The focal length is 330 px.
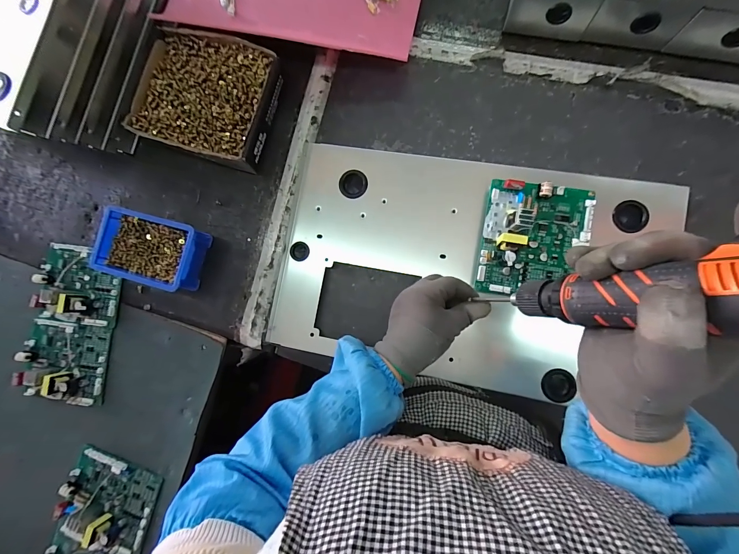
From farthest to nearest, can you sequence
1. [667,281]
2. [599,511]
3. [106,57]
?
[106,57] > [599,511] > [667,281]

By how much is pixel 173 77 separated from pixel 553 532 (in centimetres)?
69.0

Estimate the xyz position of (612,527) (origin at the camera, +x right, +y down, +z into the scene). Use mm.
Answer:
(136, 140, 183)

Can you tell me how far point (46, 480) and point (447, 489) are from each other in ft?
2.615

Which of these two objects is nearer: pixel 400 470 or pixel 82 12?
pixel 400 470

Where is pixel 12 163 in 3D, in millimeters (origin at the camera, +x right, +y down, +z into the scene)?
(-629, -200, 578)

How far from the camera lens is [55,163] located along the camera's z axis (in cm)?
56.9

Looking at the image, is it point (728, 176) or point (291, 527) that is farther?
point (728, 176)

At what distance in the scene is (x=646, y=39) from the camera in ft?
1.488

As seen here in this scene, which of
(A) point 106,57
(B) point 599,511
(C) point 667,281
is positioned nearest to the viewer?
(C) point 667,281

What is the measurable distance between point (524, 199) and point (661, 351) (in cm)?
28.8

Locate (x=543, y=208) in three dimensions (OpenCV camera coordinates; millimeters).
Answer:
(225, -89, 424)

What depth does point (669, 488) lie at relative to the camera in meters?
0.220

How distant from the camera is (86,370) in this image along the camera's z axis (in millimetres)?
520

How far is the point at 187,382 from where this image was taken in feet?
1.653

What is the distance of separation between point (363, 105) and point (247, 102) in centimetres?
17.5

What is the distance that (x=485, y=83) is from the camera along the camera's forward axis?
0.487m

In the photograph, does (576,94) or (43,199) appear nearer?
(576,94)

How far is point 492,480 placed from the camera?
0.709ft

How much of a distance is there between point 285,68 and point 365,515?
56.6 cm

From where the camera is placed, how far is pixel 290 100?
0.520m

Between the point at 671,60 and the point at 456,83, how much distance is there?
299mm

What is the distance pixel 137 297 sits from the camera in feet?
1.702
